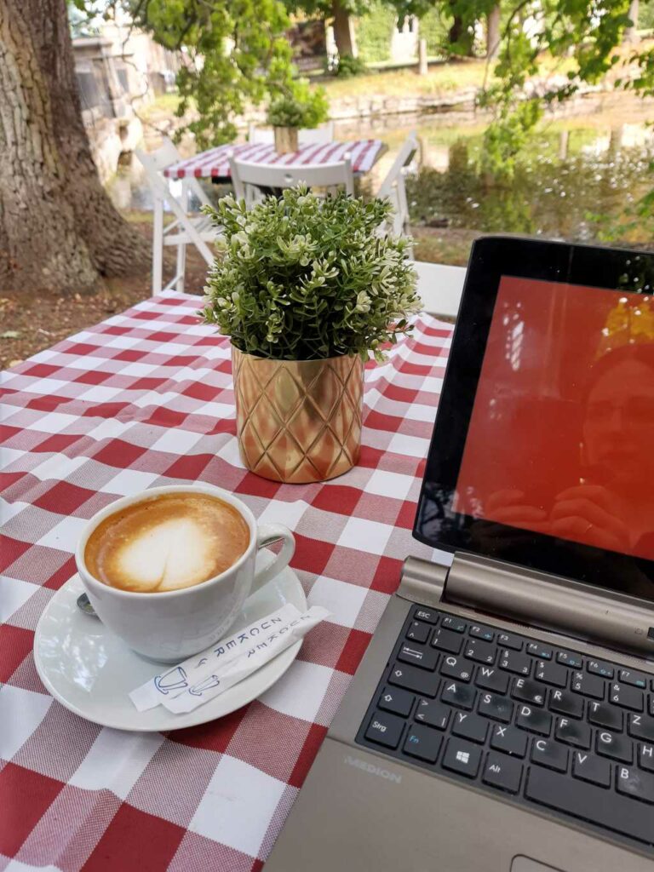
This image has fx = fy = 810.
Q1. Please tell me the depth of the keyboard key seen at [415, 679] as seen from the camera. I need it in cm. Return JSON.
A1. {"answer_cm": 42}

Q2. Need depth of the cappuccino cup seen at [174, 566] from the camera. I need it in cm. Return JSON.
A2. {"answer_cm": 45}

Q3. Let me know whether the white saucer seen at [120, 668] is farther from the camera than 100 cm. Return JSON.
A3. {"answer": false}

